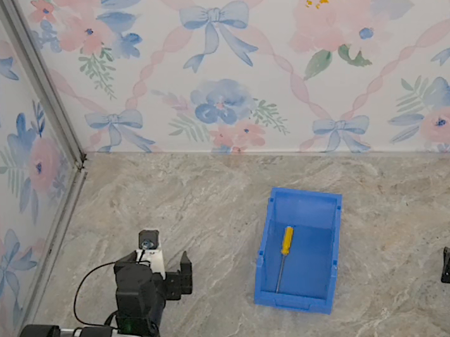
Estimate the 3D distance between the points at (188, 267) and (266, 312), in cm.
19.2
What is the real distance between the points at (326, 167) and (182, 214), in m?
0.379
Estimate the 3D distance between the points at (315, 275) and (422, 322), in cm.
23.3
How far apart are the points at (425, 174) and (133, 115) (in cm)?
74.0
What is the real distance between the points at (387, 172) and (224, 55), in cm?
48.9
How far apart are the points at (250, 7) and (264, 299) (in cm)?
58.7
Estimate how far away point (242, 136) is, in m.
1.214
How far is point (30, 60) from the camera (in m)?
1.004
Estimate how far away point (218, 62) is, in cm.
105.5
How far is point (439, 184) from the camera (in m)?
1.161
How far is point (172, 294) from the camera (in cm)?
87.0
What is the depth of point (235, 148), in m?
1.249
